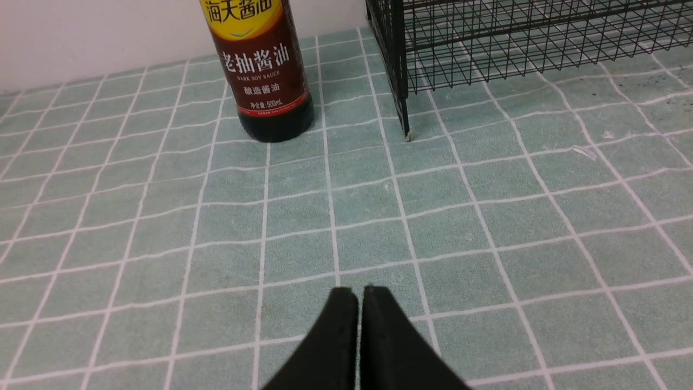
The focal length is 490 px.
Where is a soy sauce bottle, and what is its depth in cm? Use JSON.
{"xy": [251, 23], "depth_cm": 32.8}
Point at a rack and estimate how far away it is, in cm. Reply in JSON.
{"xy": [453, 42], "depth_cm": 47.2}
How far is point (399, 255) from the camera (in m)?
0.30
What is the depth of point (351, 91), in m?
0.45
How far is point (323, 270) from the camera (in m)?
0.30
